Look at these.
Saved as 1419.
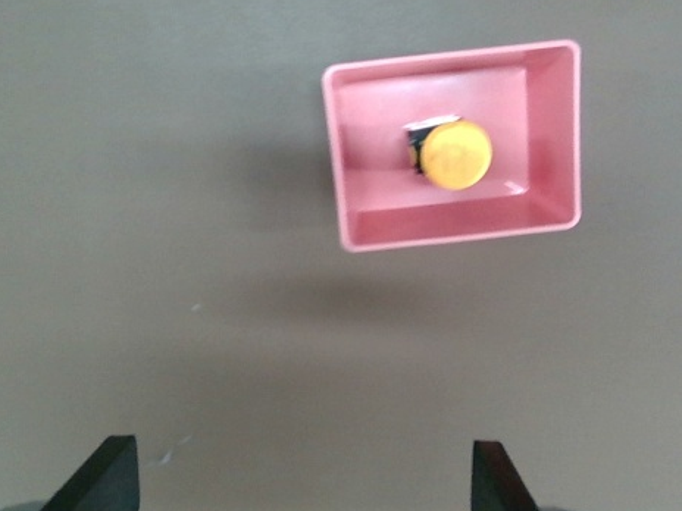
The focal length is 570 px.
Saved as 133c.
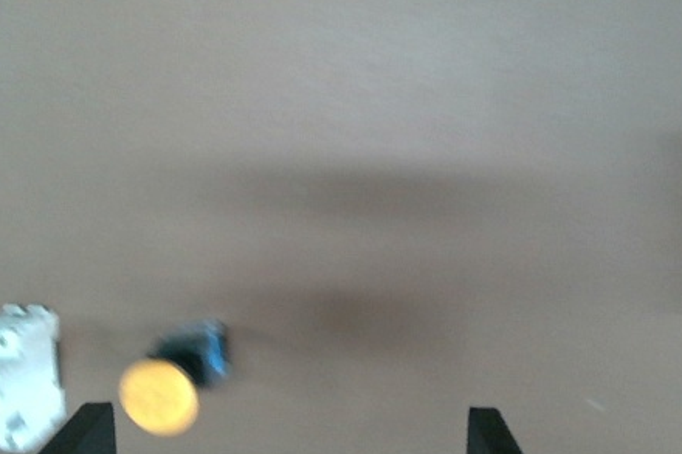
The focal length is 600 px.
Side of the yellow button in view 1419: right.
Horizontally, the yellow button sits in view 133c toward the left.
